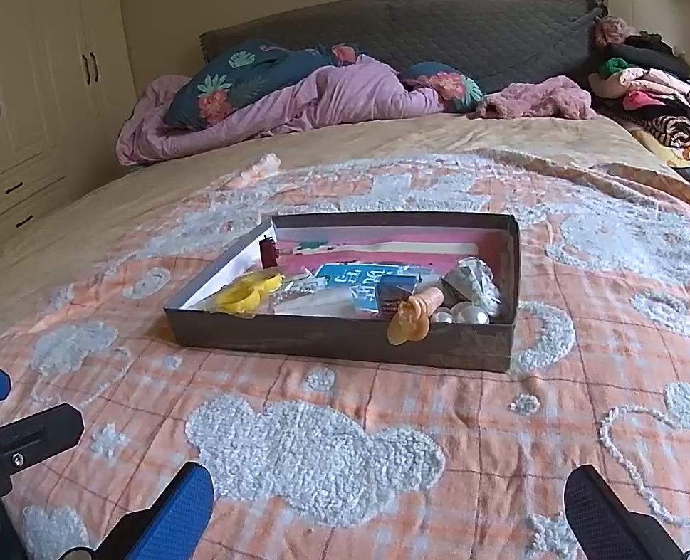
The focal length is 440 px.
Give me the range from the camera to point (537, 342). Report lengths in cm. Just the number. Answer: 31.0
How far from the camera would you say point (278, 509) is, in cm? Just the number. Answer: 22.9
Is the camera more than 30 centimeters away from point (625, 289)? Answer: Yes.
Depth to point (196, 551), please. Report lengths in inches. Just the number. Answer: 8.2
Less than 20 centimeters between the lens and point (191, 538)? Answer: Yes.
